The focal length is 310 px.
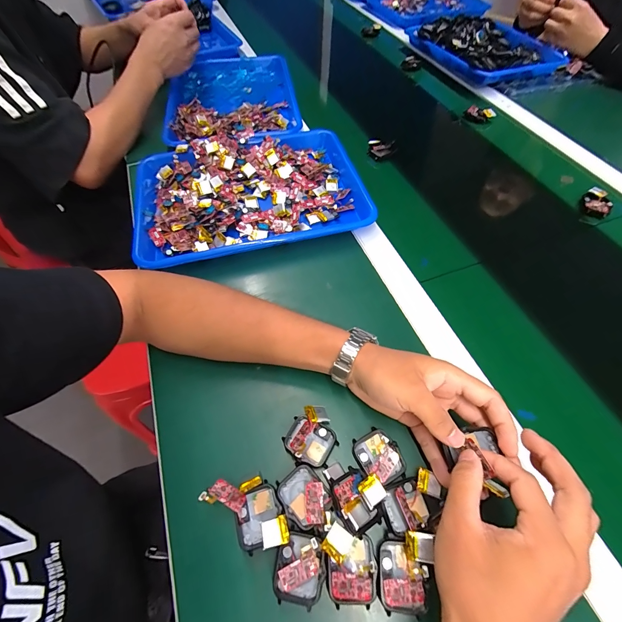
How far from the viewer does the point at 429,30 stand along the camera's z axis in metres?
0.732

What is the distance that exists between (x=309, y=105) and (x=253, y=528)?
150.9 cm

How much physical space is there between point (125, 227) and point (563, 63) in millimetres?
1056

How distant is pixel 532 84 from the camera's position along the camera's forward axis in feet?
2.241

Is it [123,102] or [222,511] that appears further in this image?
[123,102]

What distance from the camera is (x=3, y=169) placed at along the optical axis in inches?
19.53

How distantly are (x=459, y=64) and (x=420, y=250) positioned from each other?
74.0 centimetres

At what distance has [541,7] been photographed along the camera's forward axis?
2.204 feet

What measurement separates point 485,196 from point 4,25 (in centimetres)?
122.9

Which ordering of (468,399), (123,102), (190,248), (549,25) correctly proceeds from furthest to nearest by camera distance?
(549,25) > (123,102) > (190,248) > (468,399)

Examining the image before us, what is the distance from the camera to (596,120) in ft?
2.042

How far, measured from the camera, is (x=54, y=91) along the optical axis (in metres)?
0.481

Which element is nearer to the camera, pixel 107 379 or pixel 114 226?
pixel 107 379

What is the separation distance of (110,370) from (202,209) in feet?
1.323

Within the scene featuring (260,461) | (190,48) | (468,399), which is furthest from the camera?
(190,48)

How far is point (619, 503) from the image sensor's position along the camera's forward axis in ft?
1.441

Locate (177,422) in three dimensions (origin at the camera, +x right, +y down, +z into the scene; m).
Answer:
(-0.131, 0.109, 0.308)

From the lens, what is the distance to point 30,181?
511 millimetres

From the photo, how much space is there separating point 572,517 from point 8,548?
36.4 cm

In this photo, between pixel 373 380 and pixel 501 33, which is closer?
pixel 373 380

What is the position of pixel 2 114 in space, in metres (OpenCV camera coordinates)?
(-0.438, -0.280, 0.444)

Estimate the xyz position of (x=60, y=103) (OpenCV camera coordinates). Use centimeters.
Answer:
(-38.5, -31.8, 47.9)

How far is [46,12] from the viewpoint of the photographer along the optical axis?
2.246 feet
